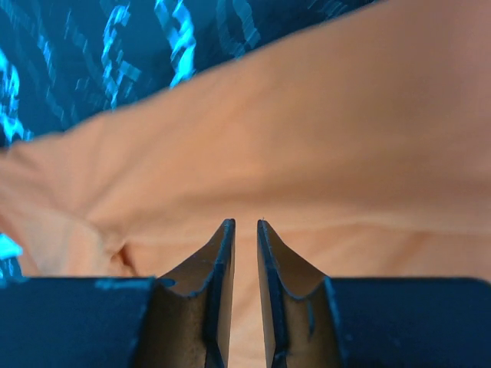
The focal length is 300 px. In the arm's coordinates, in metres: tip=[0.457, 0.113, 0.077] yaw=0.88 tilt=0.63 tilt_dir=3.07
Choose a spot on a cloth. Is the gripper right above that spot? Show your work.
Cloth: pixel (350, 141)
Going straight down, the gripper lands at: (283, 184)
Offset right in the image ≈ 0.040 m
Offset up in the image ≈ 0.032 m
Image right, in the arm's axes = (cos(yaw), sin(yaw)) = (cos(0.88), sin(0.88)) = (0.637, 0.771)
Image up, in the arm's axes = (-sin(yaw), cos(yaw)) = (-0.771, 0.637)
Move = offset right × image right + offset up × image up = 0.040 × (0.637, 0.771) + 0.032 × (-0.771, 0.637) = (0.001, 0.051) m
New position = tip + move = (0.457, 0.113) + (0.001, 0.051) = (0.458, 0.164) m
Distance to move = √(0.001² + 0.051²) = 0.051 m
Lined up (within 0.02 m)? 0.051 ≥ 0.02, so no
